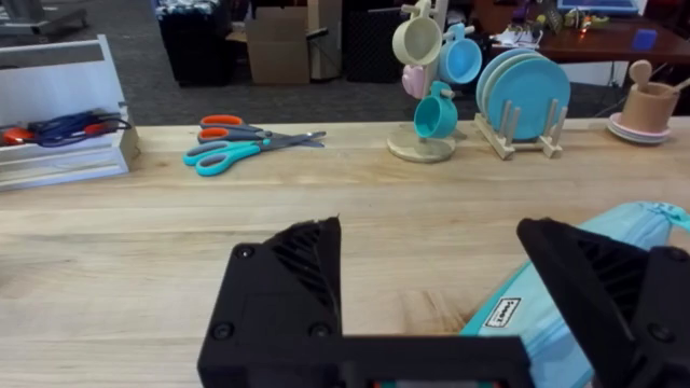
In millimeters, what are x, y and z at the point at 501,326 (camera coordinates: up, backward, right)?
(-91, -280, 114)

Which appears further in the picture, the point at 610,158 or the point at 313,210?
the point at 610,158

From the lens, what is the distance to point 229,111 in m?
2.79

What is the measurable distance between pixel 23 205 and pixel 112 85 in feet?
0.67

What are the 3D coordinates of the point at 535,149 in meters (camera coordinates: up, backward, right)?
(0.072, -0.577, 0.284)

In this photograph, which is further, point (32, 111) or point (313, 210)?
point (32, 111)

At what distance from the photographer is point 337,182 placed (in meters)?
0.52

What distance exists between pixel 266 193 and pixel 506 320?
32.0cm

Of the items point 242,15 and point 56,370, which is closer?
point 56,370

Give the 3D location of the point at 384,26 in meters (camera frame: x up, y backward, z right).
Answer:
(1.306, -2.987, 0.323)

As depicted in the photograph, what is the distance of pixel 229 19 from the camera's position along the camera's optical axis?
3.28 meters

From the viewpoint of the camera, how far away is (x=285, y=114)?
2.75m

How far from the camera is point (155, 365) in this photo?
0.32 metres

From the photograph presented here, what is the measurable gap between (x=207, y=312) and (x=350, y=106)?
2.62 m

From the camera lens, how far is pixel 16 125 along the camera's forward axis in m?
0.56

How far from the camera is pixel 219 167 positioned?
0.54m

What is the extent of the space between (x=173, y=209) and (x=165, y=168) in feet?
0.34

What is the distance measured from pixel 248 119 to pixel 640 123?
7.915ft

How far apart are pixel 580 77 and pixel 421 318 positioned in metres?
3.08

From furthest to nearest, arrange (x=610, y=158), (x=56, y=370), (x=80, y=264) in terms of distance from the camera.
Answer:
(x=610, y=158) > (x=80, y=264) > (x=56, y=370)

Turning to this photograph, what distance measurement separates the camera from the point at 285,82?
318.4cm

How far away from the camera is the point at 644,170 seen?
1.741 feet

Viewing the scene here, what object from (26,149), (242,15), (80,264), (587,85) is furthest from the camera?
(242,15)
